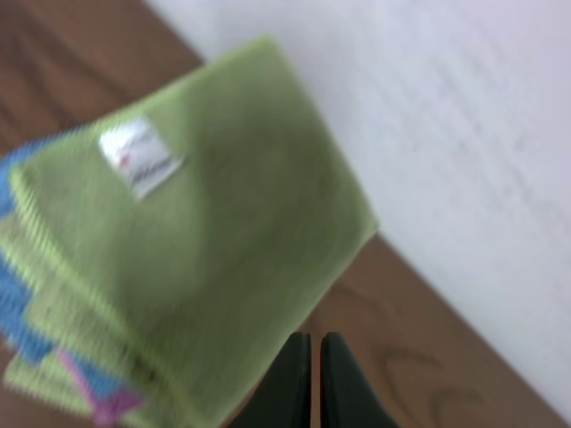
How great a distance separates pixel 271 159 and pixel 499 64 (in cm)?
18.9

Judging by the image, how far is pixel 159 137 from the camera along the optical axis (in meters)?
0.165

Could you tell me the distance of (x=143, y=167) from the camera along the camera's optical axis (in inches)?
6.36

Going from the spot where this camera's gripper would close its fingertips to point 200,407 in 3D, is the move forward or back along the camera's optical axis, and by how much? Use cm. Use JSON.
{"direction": "forward", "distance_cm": 5.7}

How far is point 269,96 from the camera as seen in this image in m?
0.185

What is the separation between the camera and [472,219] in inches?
14.43

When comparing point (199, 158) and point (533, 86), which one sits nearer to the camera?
point (199, 158)

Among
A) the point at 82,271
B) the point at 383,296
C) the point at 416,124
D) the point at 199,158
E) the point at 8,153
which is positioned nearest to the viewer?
the point at 82,271

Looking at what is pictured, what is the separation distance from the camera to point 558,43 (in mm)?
230

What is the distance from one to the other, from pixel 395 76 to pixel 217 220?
0.696 ft

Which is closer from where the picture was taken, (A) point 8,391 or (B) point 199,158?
(B) point 199,158

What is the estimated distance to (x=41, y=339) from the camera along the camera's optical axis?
0.167 m

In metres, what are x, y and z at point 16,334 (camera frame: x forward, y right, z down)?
(0.166, -0.110, 0.050)

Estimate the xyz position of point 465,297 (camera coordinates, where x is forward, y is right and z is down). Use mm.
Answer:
(460, 223, 103)

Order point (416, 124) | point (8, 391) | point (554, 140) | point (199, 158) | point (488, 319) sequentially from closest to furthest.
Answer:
point (199, 158)
point (8, 391)
point (554, 140)
point (416, 124)
point (488, 319)

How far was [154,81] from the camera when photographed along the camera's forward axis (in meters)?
0.311

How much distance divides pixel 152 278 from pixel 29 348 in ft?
0.214

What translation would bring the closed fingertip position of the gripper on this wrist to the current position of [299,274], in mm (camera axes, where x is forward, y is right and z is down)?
(87, 1, -6)

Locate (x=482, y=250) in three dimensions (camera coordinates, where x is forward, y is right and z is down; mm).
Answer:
(389, 206, 38)

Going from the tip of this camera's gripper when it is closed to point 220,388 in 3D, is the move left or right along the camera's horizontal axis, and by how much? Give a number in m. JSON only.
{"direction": "left", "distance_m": 0.032}

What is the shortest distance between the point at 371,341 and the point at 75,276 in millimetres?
301

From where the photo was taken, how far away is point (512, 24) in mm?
236

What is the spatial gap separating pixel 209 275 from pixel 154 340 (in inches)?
1.27

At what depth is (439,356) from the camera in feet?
1.403

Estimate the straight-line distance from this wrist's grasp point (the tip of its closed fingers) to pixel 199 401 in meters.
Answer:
0.080

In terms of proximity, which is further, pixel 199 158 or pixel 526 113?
pixel 526 113

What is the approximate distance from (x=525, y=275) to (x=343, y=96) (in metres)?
0.263
